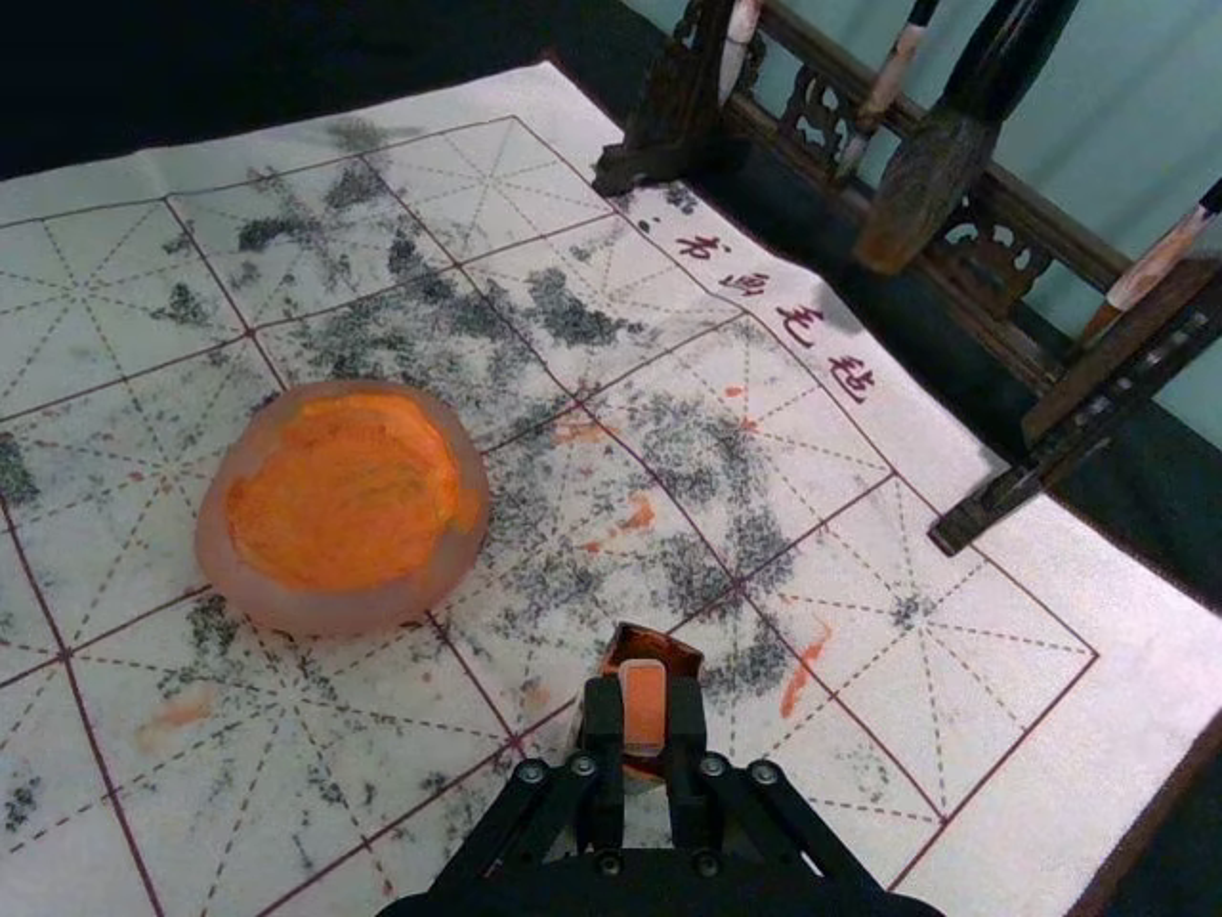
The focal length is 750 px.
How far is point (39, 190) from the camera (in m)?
0.336
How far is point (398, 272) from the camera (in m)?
0.345
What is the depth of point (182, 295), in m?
0.315
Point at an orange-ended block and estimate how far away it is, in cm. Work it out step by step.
Position in the image: (642, 677)
Endpoints: (642, 660), (642, 755)
Apparent span = 755 - 660 = 95 px
Actual span ≈ 1.9 cm
Depth = focal length · actual span / apparent span = 750 · 1.9 / 95 = 15.0 cm
